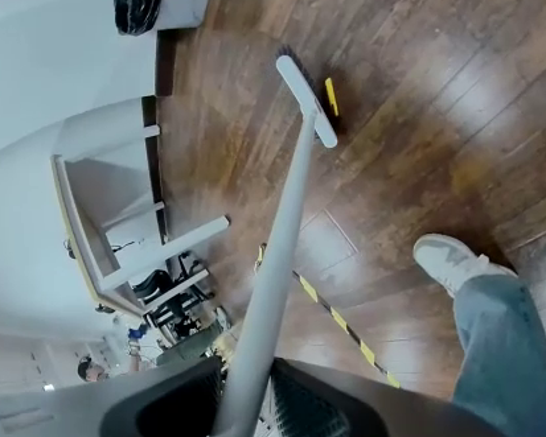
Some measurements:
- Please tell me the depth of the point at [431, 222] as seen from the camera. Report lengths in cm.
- approximately 41.0 cm
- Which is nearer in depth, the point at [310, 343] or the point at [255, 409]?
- the point at [255, 409]
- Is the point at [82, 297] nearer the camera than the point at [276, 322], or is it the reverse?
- the point at [276, 322]
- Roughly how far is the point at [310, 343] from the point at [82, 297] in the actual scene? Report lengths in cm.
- approximately 311.1 cm
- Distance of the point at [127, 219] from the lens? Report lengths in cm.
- approximately 178.9 cm
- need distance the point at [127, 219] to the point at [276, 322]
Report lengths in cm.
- approximately 227.2 cm
